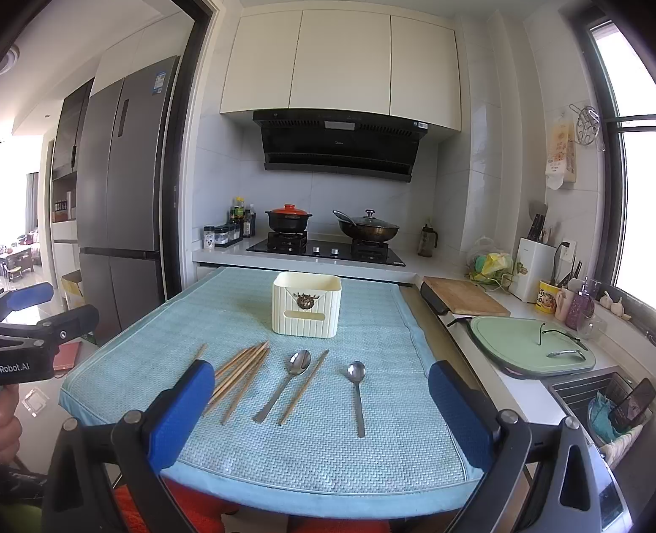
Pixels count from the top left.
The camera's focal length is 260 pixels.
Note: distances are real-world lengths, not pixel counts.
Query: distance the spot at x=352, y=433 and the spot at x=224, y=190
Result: 55.1 inches
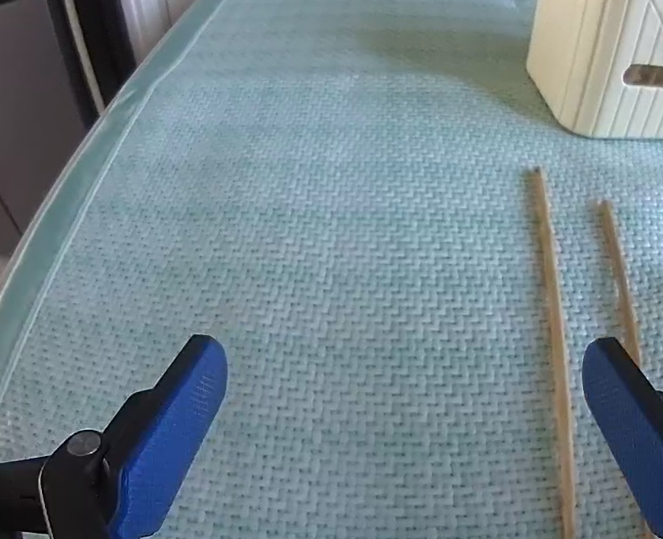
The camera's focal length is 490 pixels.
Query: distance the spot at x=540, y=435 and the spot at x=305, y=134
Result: 9.8 inches
